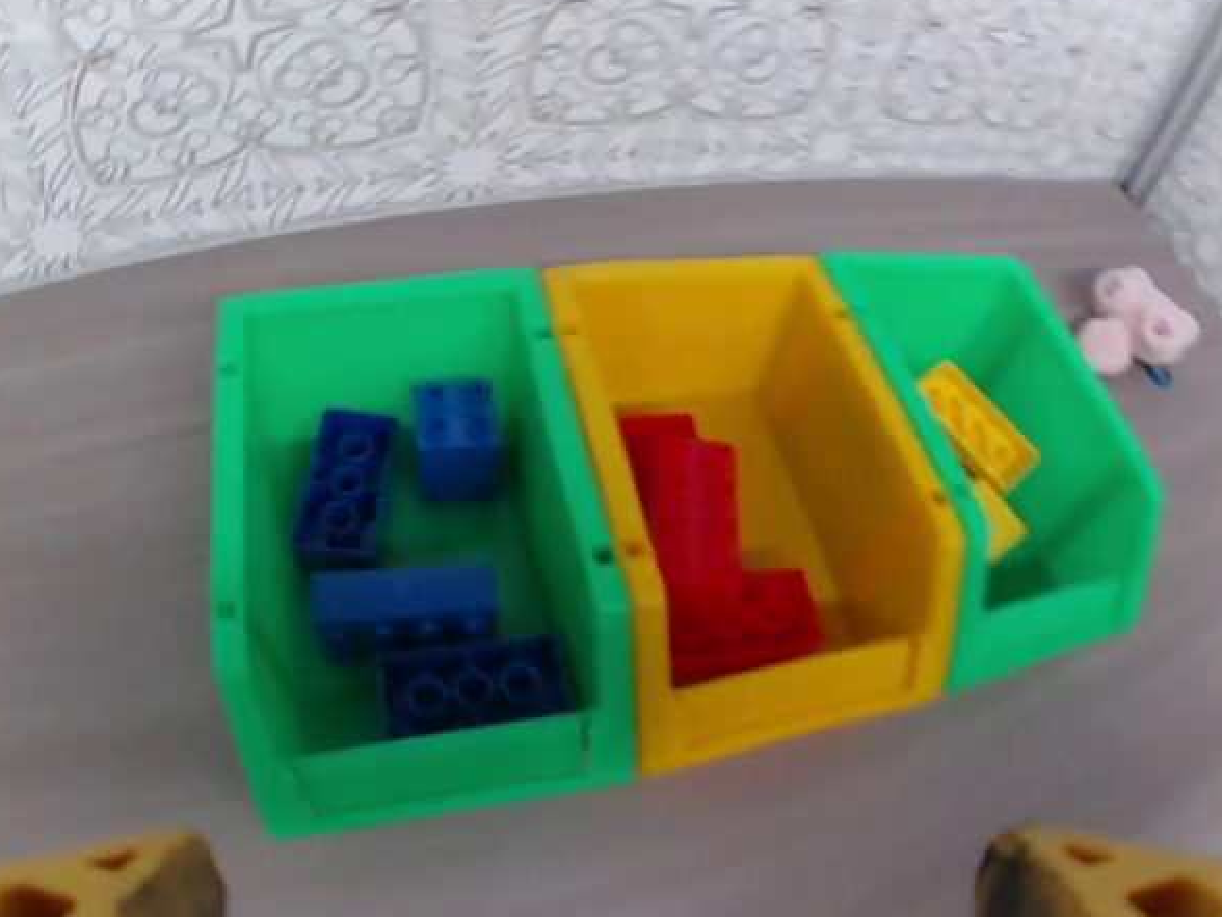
Query: To centre the blue brick at <377, 608> in a zoomed-in view, which direction should the image itself be dragged, right or left?
Result: right
Query: If this picture were projected onto a translucent screen, which side would the blue brick at <377, 608> be on for someone watching from behind it: left or right?
Result: right
Query: Which of the yellow bin at <747, 346> or the blue lego at <458, 429> would throw a shadow covering less area if both stood equally far from a single light?
Result: the blue lego
Query: The yellow bin at <747, 346> is bigger than the blue brick at <377, 608> in real life: false or true?
Result: true
